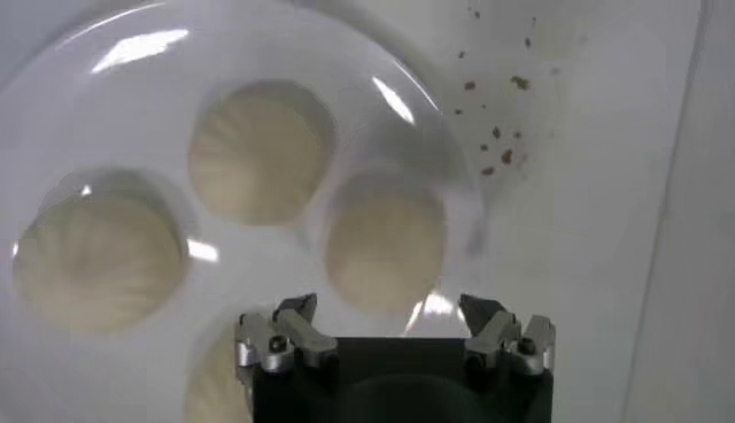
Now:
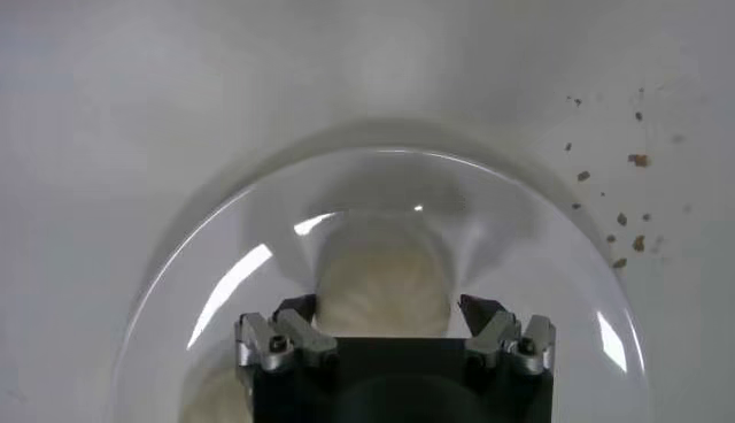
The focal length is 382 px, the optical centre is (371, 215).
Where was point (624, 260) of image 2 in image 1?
[491, 168]
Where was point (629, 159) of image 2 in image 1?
[513, 80]
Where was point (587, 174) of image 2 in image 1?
[473, 84]
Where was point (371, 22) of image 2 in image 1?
out of view
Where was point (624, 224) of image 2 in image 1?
[497, 137]
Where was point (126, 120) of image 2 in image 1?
out of view
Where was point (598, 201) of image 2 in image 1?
[479, 112]
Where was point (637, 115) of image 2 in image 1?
[527, 41]
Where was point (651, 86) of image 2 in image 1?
[544, 17]
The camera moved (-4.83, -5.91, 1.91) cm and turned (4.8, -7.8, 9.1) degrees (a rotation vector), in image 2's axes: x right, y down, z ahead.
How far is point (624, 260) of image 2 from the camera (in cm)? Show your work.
In image 1: (491, 168)
Lens distortion: small
Without the rotation = (491, 168) rotated by (-4.8, 7.8, -9.1) degrees = (542, 175)
Disparity in y = 175 - 260 = -85 px
Pixels from centre = 175 - 215 = -40 px
Depth = (focal length * move down - pixels from centre * move ahead) / disparity = (382 * (-5.91) - (-40) * 1.91) / (-85) = (-2257.62 - (-76.4)) / (-85) = -2181.22 / (-85) = 25.7 cm
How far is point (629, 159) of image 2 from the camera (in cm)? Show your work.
In image 1: (513, 80)
Lens distortion: small
Without the rotation = (513, 80) rotated by (-4.8, 7.8, -9.1) degrees = (548, 83)
Disparity in x = 548 - 629 = -81 px
Pixels from centre = 548 - 371 = 177 px
Depth = (focal length * move right - pixels from centre * move ahead) / disparity = (382 * (-4.83) - 177 * 1.91) / (-81) = (-1845.06 - 338.07) / (-81) = -2183.13 / (-81) = 27.0 cm
